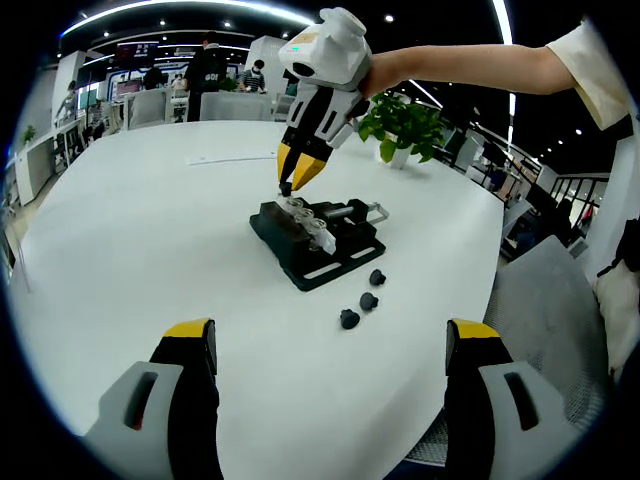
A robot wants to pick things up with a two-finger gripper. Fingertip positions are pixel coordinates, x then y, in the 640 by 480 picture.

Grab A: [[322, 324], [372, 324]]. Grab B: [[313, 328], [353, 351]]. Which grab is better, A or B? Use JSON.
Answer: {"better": "A", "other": "misses"}

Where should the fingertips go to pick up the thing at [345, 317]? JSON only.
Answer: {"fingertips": [[329, 309], [365, 330]]}

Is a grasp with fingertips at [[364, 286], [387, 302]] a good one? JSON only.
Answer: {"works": false, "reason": "misses"}

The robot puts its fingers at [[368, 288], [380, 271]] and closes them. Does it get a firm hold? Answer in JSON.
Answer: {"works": true}

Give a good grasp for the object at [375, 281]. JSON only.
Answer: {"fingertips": [[368, 262], [386, 298]]}

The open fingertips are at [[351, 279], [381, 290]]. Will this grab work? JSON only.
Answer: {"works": false, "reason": "misses"}

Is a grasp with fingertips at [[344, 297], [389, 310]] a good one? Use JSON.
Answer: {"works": true}

